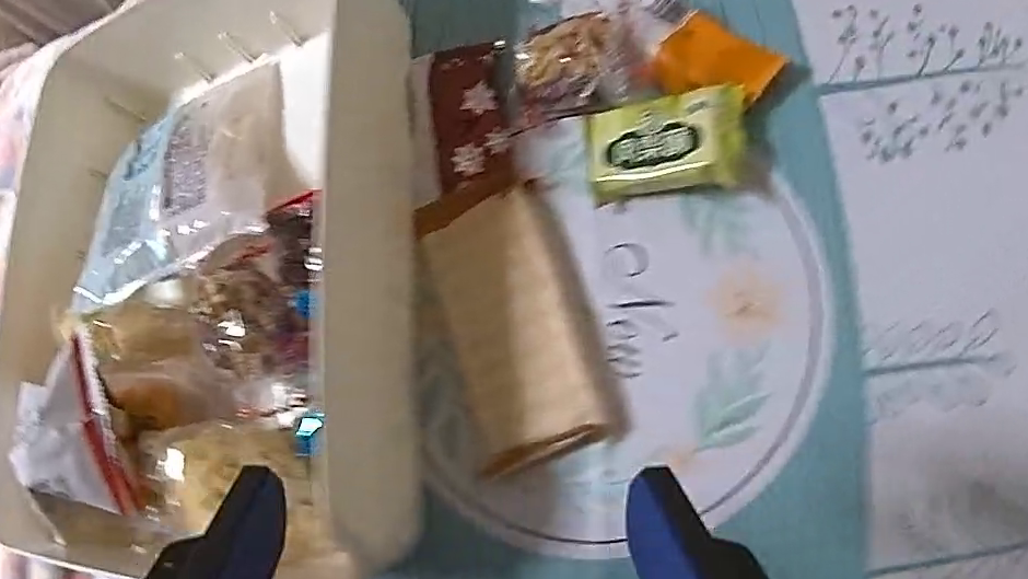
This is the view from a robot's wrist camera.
Scanning upward from the bottom edge of the image, which of the green packet at 659,146 or the brown tube at 523,315 do you hit first?
The brown tube
Sweeping upward from the bottom border of the picture, would the brown tube at 523,315 be reached after the green packet at 659,146?
No
